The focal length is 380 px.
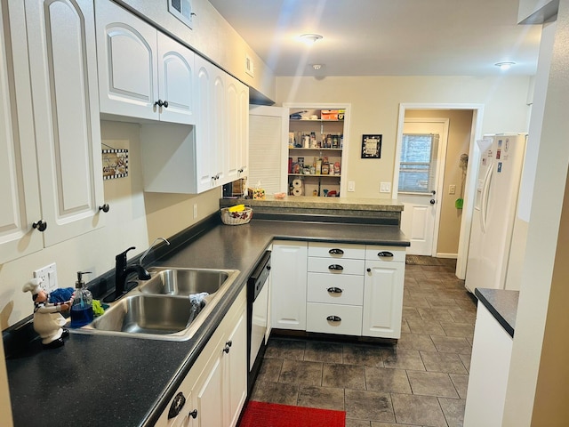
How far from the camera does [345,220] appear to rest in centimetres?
343

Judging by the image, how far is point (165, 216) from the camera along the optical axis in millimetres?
2375

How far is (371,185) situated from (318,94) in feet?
4.21

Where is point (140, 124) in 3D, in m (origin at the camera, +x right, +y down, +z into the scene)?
(-0.77, -0.47, 2.01)

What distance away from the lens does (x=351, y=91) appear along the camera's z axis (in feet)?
14.8

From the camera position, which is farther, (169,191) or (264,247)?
(264,247)

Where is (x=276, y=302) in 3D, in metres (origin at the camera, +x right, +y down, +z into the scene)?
(-0.07, 0.73, 3.06)

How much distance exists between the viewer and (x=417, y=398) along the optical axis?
243 cm

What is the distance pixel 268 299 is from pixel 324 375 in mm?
668

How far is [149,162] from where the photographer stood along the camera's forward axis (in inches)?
81.6

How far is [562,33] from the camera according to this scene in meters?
1.06

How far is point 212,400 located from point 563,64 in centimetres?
167

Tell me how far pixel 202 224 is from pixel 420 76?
3136 mm

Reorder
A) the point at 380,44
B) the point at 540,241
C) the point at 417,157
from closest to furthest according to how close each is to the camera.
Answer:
1. the point at 540,241
2. the point at 380,44
3. the point at 417,157

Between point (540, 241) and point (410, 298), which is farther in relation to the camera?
point (410, 298)

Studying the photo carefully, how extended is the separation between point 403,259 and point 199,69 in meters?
1.95

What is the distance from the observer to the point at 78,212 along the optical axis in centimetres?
108

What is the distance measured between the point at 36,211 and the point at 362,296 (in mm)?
2482

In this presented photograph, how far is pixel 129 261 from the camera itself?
6.48 feet

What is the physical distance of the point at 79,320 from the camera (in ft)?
4.68

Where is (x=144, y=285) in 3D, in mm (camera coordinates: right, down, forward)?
(-697, 356, 1871)

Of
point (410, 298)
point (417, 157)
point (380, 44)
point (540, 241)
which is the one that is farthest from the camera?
point (417, 157)

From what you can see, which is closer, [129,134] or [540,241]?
[540,241]
